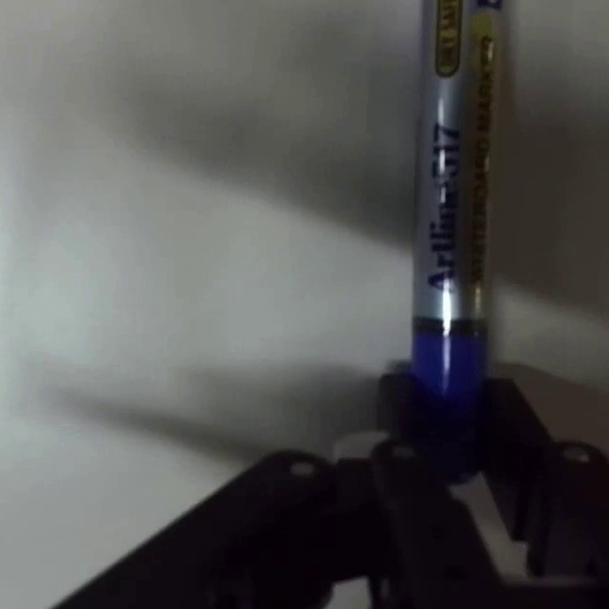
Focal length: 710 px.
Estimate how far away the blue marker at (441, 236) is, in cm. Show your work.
Physical size ~ 1.6 cm
Opposite edges: (415, 235), (486, 238)
Size in pixels = sqrt((486 - 415)**2 + (238 - 235)**2) = 71 px
Distance = focal length * physical size / size in pixels = 710 * 1.6 / 71 = 16.0 cm
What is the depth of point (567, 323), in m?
0.19
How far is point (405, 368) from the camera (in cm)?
18.2
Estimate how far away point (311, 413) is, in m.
0.18
